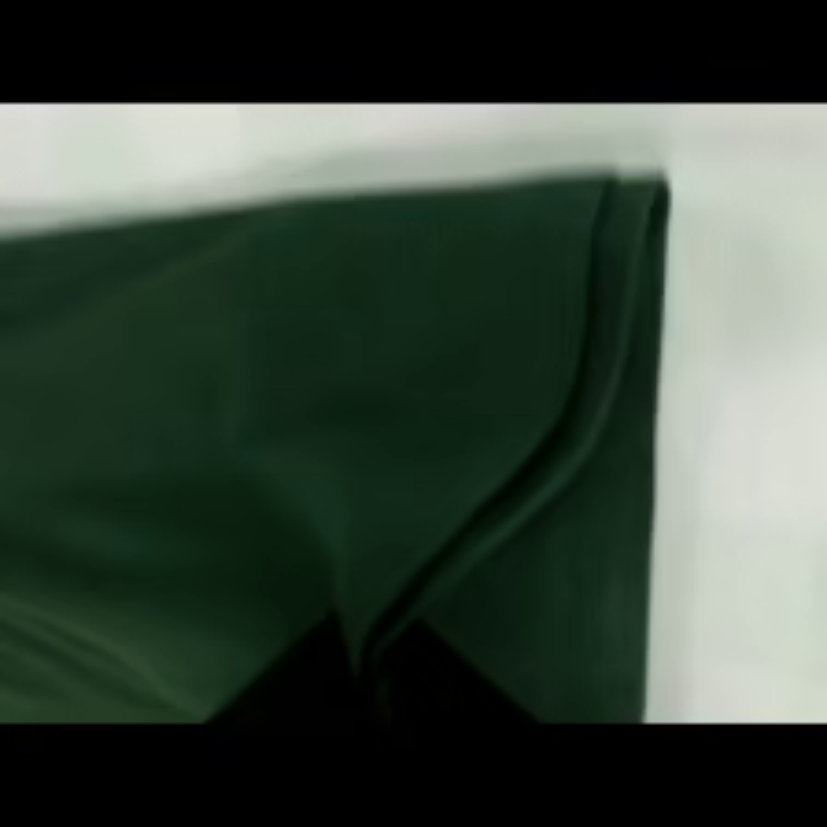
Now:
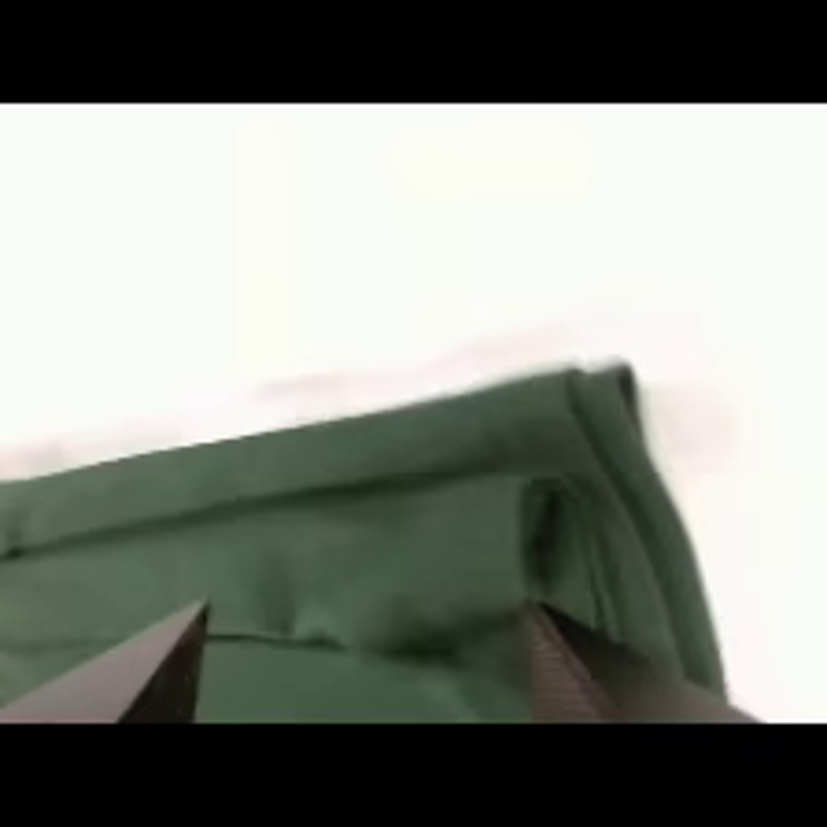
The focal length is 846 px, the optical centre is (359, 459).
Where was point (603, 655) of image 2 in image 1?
on the gripper
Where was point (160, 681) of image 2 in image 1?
on the gripper
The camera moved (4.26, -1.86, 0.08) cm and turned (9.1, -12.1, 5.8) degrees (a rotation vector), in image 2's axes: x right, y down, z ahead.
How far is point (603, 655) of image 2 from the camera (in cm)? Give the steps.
Same point in image 1: it moves with the camera, so can't triangulate
Depth ≈ 16.0 cm
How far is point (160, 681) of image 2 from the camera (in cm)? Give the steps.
Same point in image 1: it moves with the camera, so can't triangulate
Depth ≈ 16.1 cm
